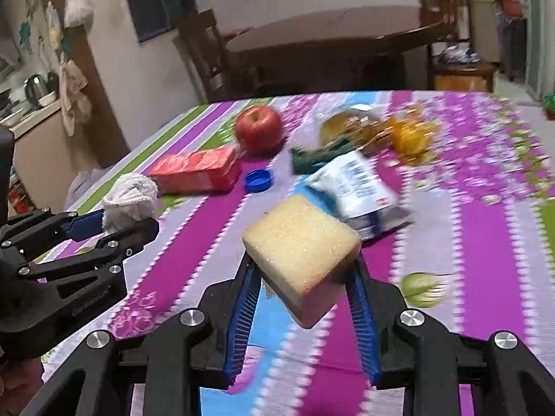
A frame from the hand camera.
Question: If a waterline drawn on the image rose steadily from its bottom edge, which of the yellow sponge block at (301, 248) or the dark green scrubber would it reach last?
Answer: the dark green scrubber

Question: Listing them right to left as the camera sees them, which should I name first, the red apple or the white printed packet at (355, 193)?
Answer: the white printed packet

Question: Sweeping upward from the bottom border of the picture, would the red apple be reached before the yellow sponge block at (301, 248)?
Answer: no

Question: With y growing downward, would a filter keeping objects whose y is smaller than the y of the red apple keep the white printed packet at (355, 193)?
Answer: no

